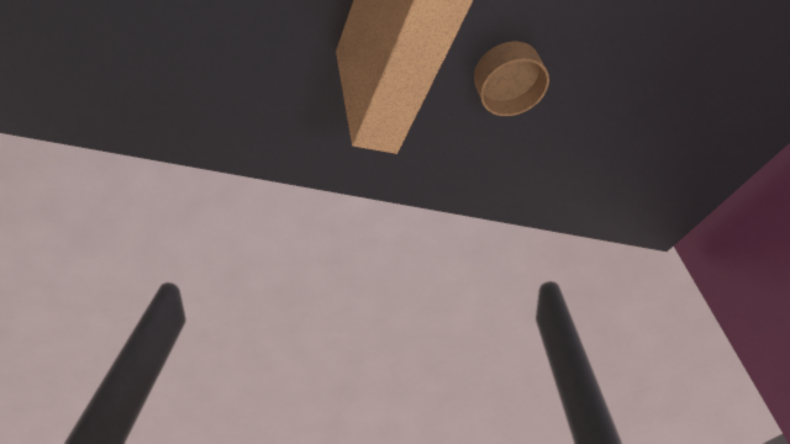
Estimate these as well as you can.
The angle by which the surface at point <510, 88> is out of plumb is 90 degrees.
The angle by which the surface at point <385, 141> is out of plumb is 90 degrees.
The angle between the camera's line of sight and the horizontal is 40 degrees.
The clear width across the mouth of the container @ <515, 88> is 52 mm.
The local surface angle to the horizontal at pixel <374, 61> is 90 degrees.
